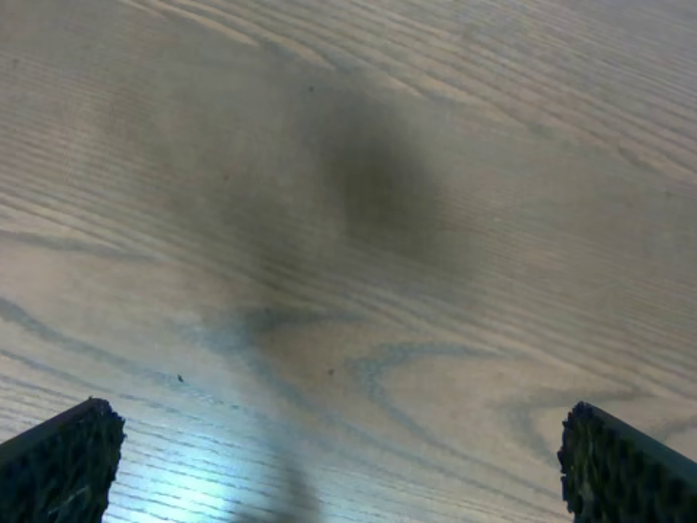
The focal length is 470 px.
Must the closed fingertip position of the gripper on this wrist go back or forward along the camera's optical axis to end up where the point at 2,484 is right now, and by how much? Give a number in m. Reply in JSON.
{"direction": "back", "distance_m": 0.028}

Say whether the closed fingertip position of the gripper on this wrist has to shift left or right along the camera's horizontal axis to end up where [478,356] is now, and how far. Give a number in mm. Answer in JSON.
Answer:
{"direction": "right", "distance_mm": 92}

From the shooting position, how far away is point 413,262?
13.28 inches

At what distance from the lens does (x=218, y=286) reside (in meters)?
0.312

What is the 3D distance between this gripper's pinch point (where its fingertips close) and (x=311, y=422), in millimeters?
218

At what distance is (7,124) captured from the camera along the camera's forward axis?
12.46 inches

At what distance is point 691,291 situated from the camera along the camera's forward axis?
365mm

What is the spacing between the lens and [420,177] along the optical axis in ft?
1.162

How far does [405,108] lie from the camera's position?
1.205ft

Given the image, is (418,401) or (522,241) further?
(522,241)

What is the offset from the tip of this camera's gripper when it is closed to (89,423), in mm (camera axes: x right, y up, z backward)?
(-48, 3, 6)

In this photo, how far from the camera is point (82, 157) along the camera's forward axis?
1.046ft

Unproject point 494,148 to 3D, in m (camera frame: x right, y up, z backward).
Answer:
(0.114, 0.088, -0.370)

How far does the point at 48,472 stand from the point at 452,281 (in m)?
0.290

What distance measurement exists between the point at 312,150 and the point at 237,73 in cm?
8.3

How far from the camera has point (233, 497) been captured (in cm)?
28.4

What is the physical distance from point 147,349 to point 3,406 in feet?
0.284

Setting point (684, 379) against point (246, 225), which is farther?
point (684, 379)

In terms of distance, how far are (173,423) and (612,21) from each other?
1.593ft

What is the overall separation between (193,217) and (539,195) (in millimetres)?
258

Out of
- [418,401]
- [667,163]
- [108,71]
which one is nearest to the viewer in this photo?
[418,401]

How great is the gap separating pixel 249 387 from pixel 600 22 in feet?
1.404

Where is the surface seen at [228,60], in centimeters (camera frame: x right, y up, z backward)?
(-9.1, 15.2, -35.4)

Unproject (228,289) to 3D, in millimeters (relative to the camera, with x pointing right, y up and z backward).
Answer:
(-80, -19, -313)

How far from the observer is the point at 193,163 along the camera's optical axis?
12.99 inches

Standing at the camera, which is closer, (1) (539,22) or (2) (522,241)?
(2) (522,241)

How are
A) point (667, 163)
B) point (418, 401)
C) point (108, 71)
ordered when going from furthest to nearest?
point (667, 163) > point (108, 71) > point (418, 401)
